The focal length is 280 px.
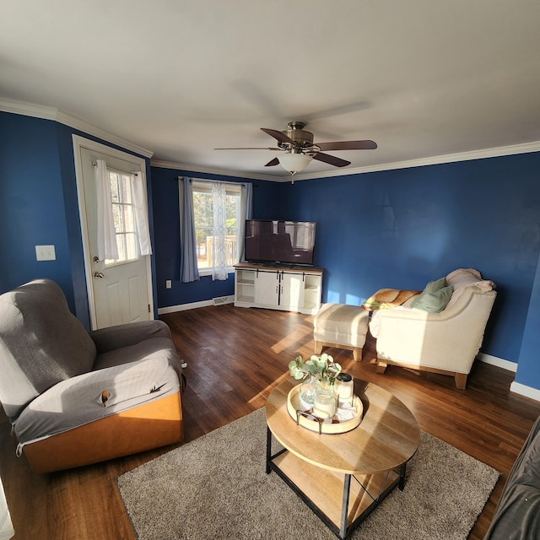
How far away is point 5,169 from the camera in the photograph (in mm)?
2025

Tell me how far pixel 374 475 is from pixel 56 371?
75.7 inches

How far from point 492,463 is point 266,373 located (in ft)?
5.73

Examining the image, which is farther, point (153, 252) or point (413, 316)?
point (153, 252)

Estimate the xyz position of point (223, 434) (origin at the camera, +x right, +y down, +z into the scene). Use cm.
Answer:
(-33, 114, 195)

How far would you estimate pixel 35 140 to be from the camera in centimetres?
210

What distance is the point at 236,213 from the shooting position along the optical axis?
4977mm

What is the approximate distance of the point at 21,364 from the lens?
4.65 ft

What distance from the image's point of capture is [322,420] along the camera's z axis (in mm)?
1450

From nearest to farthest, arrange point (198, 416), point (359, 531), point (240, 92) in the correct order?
point (359, 531), point (240, 92), point (198, 416)

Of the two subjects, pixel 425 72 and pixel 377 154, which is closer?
pixel 425 72

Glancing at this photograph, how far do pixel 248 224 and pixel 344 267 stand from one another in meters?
1.76

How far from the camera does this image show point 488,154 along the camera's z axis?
9.72 feet

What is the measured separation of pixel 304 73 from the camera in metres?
1.53

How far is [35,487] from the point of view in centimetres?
154

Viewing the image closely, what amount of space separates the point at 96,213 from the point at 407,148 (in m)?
3.20

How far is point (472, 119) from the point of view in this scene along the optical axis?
212 cm

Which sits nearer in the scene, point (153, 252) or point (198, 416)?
point (198, 416)

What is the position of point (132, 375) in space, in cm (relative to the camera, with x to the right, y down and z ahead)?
(-80, 61, 162)

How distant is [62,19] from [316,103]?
139cm

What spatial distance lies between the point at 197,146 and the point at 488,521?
3.67 metres

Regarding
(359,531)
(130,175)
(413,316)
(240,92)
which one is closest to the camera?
(359,531)

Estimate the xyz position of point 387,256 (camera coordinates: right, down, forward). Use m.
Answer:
(1.67, -0.19, 3.97)
